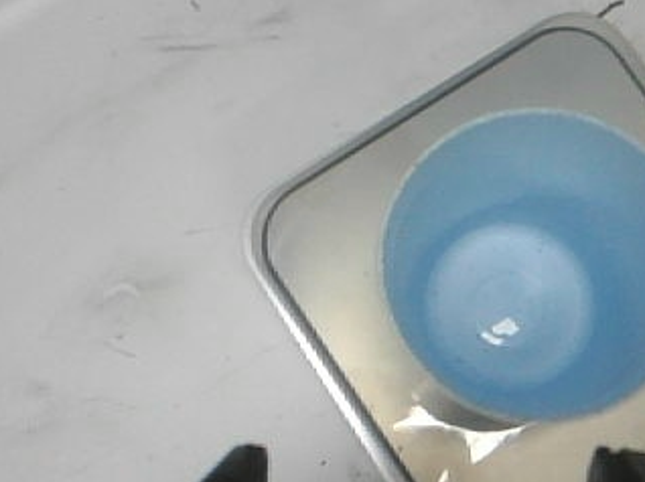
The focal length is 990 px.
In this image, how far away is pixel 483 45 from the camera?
36.3cm

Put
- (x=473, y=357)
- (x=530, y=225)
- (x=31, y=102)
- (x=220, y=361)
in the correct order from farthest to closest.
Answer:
(x=31, y=102) > (x=220, y=361) > (x=473, y=357) > (x=530, y=225)

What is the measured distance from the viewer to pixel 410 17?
0.368 meters

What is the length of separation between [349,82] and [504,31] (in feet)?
0.195

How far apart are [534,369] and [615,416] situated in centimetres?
2.9

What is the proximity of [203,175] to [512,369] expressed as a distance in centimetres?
13.4

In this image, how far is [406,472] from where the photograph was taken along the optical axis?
0.985 ft

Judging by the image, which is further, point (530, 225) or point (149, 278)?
point (149, 278)

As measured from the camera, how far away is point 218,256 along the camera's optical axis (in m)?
0.357

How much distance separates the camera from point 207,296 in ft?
1.163

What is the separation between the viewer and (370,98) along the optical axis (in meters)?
0.363

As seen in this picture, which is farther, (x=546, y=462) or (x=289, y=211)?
(x=289, y=211)

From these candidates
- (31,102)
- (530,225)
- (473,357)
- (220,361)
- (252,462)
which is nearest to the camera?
(252,462)

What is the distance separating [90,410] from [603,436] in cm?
17.3

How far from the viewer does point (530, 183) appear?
25.4 centimetres

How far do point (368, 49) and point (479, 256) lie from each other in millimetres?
102

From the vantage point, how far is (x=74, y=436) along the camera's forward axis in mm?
349

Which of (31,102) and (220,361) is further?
(31,102)

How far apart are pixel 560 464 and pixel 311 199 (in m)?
0.114

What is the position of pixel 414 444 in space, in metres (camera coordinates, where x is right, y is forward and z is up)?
(0.028, 0.301, -0.062)

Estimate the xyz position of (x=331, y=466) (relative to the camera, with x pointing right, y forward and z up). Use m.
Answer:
(0.003, 0.338, -0.077)

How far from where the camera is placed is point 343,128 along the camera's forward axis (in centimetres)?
36.2

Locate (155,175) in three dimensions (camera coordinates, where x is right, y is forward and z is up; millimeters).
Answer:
(-59, 365, 23)
